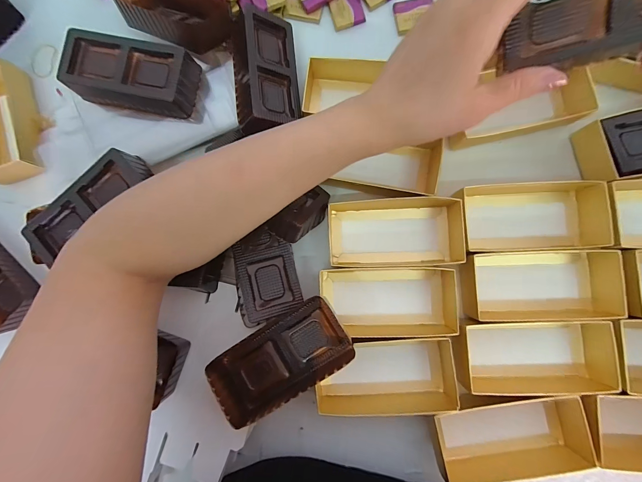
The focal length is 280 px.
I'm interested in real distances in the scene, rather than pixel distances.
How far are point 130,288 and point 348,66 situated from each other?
26.6 centimetres

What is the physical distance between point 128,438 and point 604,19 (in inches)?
13.99

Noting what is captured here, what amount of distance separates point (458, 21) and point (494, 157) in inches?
8.30

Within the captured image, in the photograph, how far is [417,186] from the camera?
0.286 meters

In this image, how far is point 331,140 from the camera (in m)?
0.185

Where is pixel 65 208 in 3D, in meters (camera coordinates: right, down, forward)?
(-0.223, -0.029, 0.245)

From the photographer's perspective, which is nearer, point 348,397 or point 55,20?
point 348,397

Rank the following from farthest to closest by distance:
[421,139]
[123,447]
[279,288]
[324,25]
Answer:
[324,25], [279,288], [421,139], [123,447]

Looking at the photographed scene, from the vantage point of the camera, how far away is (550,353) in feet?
0.901

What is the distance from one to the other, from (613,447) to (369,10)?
0.517 m

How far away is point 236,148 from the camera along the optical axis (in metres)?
0.194

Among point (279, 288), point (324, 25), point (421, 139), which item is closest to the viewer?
point (421, 139)

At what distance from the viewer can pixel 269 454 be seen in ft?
0.891

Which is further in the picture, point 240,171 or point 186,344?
point 186,344

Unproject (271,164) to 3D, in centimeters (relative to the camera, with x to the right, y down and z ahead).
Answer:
(-3.3, -5.1, 18.7)

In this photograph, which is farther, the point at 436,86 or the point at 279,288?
the point at 279,288

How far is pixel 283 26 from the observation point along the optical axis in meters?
0.268

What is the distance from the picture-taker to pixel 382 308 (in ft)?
0.903

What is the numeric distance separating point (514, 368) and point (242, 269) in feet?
0.940

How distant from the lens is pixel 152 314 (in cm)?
19.4

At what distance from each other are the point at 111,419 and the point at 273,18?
0.326m

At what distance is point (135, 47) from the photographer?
9.65 inches

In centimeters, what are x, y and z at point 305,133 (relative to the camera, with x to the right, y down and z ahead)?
(-1.1, -7.1, 18.7)
